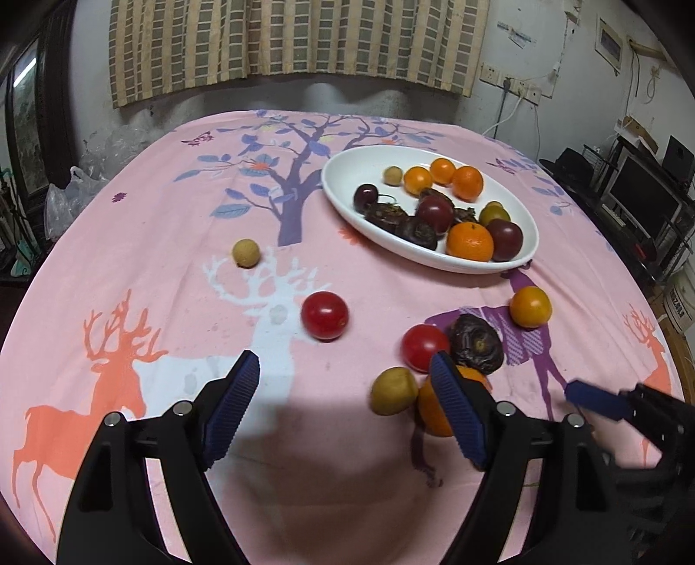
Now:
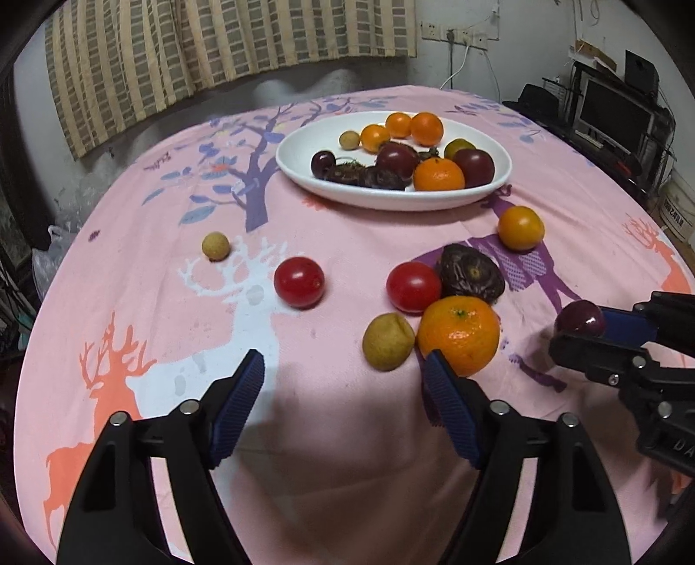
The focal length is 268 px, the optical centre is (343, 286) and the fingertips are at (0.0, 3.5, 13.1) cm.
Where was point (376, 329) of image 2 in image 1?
[389, 380]
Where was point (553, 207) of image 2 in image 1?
[564, 289]
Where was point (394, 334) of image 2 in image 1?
[402, 388]
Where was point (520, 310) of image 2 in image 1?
[510, 385]
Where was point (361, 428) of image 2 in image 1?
[353, 457]
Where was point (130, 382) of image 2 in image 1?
[137, 366]
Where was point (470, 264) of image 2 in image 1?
[478, 337]
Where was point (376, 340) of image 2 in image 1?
[386, 390]
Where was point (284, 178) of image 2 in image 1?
[324, 199]
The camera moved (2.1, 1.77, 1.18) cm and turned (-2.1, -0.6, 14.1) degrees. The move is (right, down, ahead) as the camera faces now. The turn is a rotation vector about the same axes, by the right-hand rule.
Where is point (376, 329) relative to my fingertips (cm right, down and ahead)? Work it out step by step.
Match in image 1: (389, 380)
Lens distortion: too large to triangulate
Depth by eye ≈ 12.8 cm
Right of the camera = (x − centre x) × depth / focal length = (376 − 343) × 12.8 / 268 = 1.6 cm
Down from the camera = (y − centre y) × depth / focal length = (329 − 286) × 12.8 / 268 = 2.1 cm
Offset = (right, down, depth) − fingertips = (1.6, 2.1, 12.8) − (0.0, 3.5, 13.1) = (1.6, -1.4, -0.3) cm
Is that point where the fingertips would close? maybe
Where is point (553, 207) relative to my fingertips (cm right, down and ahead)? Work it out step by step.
Match in image 1: (564, 289)
Lens distortion: too large to triangulate
Depth by eye ≈ 20.1 cm
Right of the camera ≈ 21.3 cm
Down from the camera ≈ -8.0 cm
Offset = (right, down, depth) − fingertips = (21.3, -8.0, 20.1) − (0.0, 3.5, 13.1) = (21.3, -11.5, 7.0) cm
Is that point where the fingertips would close? no
